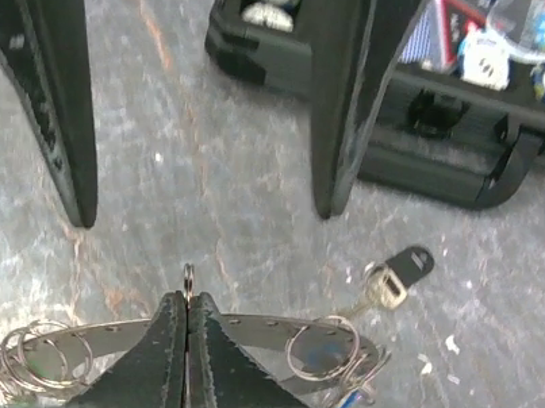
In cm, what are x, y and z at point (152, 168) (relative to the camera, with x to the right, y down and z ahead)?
(-8.3, -2.4, 39.4)

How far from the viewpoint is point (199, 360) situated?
97mm

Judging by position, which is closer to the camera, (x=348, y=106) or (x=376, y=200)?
(x=348, y=106)

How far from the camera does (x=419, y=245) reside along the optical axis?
0.414m

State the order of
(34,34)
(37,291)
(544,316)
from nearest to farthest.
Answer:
1. (34,34)
2. (37,291)
3. (544,316)

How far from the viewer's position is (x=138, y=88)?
423mm

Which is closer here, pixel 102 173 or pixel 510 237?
pixel 102 173

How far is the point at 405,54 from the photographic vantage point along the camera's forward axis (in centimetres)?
42.9

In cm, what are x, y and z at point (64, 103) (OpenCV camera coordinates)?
(-4.2, -2.0, 11.4)

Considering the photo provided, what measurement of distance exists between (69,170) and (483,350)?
1.097ft

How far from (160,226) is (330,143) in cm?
26.2

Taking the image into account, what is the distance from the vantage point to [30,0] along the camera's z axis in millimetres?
99

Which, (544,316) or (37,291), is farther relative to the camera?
(544,316)

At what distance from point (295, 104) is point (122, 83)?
0.129m

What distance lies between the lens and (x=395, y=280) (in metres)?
0.394

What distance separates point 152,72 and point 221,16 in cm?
7.0

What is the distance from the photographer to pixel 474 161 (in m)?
0.457

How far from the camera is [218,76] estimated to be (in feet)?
1.461

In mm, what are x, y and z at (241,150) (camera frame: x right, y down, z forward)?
(-23, -37, 418)

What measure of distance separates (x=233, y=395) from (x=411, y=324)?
1.051 feet

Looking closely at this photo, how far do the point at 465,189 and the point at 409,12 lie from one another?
0.331 meters

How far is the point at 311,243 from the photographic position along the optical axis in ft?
1.296

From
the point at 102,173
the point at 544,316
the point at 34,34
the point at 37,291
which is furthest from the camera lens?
the point at 544,316
